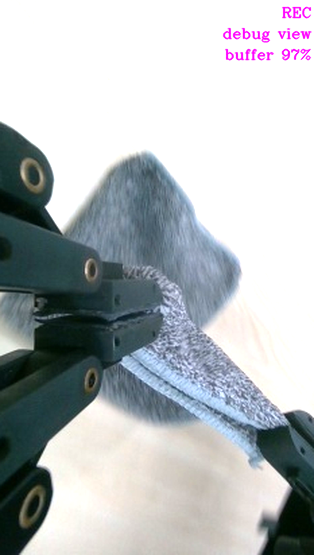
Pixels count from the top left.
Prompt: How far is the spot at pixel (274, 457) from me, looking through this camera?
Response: Around 14.9 cm

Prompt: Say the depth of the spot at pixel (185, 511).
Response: Around 28.6 cm

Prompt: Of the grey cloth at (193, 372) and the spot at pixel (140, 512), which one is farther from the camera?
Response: The spot at pixel (140, 512)

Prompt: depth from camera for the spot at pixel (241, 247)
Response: Around 27.9 cm

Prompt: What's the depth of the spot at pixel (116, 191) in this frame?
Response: Around 19.8 cm

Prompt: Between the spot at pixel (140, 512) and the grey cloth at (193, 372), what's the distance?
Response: Around 20.6 cm

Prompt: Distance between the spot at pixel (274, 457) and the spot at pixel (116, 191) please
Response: Around 18.1 cm

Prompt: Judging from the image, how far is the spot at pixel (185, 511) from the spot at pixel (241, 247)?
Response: Around 26.6 cm

